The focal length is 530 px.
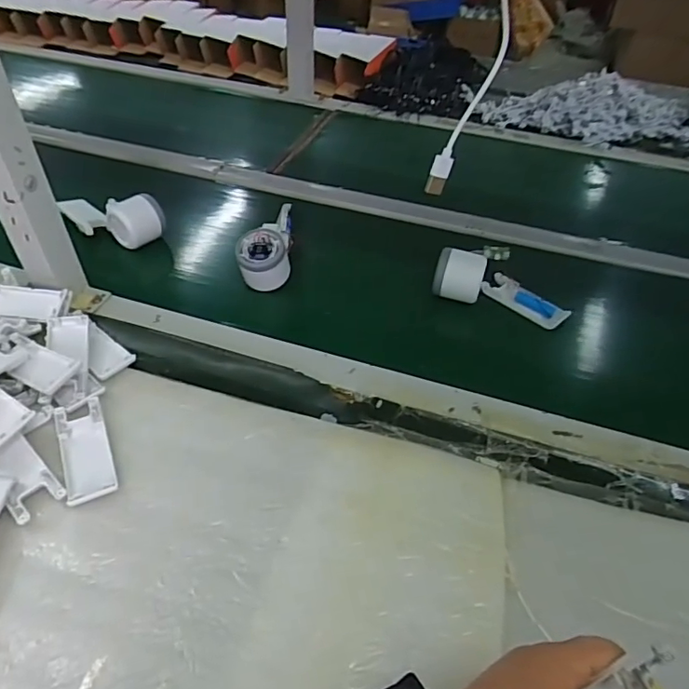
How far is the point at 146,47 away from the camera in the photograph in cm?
122.5

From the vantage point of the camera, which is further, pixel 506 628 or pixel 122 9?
pixel 122 9

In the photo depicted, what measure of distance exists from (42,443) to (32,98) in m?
1.07

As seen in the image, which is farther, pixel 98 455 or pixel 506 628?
pixel 98 455

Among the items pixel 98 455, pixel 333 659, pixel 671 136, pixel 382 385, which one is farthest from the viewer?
pixel 671 136

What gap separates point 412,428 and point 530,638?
194mm

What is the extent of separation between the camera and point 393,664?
35.4cm

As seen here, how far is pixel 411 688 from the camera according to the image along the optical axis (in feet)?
1.04

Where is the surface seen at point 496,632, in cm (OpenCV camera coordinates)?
(10.7, 20.2, 37.4)

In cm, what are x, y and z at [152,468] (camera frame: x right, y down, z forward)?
(-16.3, 10.5, 45.2)

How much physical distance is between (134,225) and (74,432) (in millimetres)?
302

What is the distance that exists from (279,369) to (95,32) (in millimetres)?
1143

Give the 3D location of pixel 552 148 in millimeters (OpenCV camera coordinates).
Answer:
(382, -360, 978)

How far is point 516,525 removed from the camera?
16.66 inches

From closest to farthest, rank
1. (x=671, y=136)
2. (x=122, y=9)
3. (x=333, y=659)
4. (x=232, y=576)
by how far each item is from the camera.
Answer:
(x=333, y=659), (x=232, y=576), (x=671, y=136), (x=122, y=9)

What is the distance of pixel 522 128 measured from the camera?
100.3 cm

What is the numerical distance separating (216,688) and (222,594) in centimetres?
5.9

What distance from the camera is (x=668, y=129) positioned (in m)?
0.99

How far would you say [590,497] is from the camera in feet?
1.51

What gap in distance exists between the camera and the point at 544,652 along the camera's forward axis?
0.936ft

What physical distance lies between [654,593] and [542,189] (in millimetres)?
799

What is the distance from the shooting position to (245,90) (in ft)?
3.62
